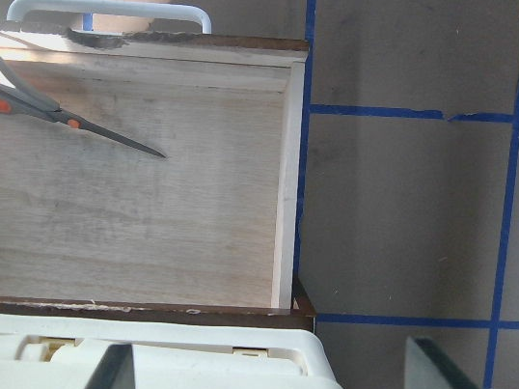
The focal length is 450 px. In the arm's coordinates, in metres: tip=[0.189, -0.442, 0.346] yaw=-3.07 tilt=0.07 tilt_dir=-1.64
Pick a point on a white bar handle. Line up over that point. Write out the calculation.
White bar handle: pixel (24, 4)
Where the gripper would land: (247, 245)
Gap right in the image ≈ -0.176 m
Gap up in the image ≈ 0.201 m
Image right, in the arm's axes = (cos(yaw), sin(yaw)) = (cos(-3.07), sin(-3.07)) = (-0.997, -0.072)
Image up, in the arm's axes = (-sin(yaw), cos(yaw)) = (0.072, -0.997)
Move = gap right × image right + gap up × image up = -0.176 × (-0.997, -0.072) + 0.201 × (0.072, -0.997) = (0.190, -0.188) m
Target = tip + move = (0.189, -0.442) + (0.190, -0.188) = (0.379, -0.630) m
Distance to move = √(0.190² + (-0.188)²) = 0.267 m
Lined up already (within 0.02 m)? 0.267 ≥ 0.02, so no
